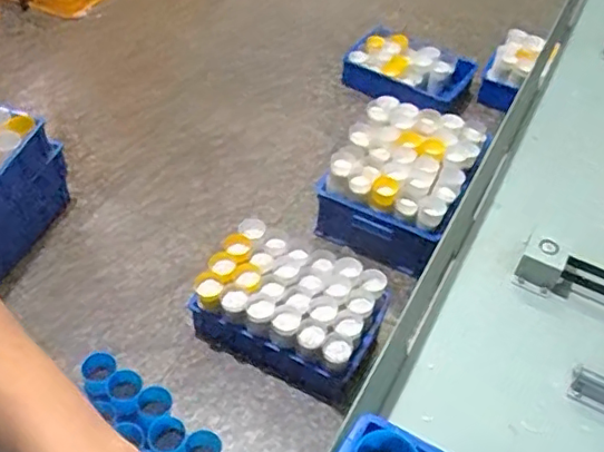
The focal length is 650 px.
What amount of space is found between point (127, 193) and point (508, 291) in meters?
1.13

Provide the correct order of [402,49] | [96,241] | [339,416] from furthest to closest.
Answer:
[402,49] → [96,241] → [339,416]

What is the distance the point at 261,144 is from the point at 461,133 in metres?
0.60

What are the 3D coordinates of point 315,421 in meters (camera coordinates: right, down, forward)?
(0.030, 0.417, 1.378)

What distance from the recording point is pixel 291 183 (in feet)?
5.85

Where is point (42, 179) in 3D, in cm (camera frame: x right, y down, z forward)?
(-61.6, -11.0, 153.5)

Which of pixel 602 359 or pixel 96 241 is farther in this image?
pixel 96 241

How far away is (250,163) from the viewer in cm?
184.4

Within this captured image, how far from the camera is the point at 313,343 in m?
1.28

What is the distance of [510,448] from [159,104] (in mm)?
1541

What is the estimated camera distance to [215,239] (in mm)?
1658

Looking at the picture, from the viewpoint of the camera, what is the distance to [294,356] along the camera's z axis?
134.9 centimetres

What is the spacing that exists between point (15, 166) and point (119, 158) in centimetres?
41.5

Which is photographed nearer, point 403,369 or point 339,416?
point 403,369

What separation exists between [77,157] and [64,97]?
0.24 m

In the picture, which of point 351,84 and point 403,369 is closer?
point 403,369

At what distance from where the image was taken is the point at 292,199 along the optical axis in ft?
5.72

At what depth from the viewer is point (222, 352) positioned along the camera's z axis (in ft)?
4.75

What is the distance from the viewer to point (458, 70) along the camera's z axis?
6.626 feet

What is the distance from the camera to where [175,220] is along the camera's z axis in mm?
1703

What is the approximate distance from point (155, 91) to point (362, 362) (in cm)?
116.5

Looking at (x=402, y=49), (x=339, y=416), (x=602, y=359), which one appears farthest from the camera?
(x=402, y=49)

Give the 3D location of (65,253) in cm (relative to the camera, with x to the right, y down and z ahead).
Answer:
(-57.6, 6.6, 157.1)
